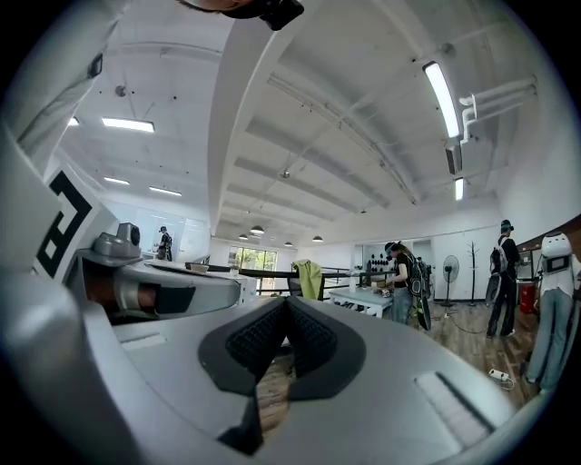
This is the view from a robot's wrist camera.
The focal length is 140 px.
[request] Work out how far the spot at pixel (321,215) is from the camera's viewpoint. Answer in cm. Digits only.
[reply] 623.0
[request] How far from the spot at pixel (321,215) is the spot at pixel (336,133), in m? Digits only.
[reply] 4.163
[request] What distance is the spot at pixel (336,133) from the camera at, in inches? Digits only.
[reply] 90.4
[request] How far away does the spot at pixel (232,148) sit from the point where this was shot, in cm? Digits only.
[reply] 283.7
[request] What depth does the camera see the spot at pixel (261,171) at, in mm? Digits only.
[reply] 3710
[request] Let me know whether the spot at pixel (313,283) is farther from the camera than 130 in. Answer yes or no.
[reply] No
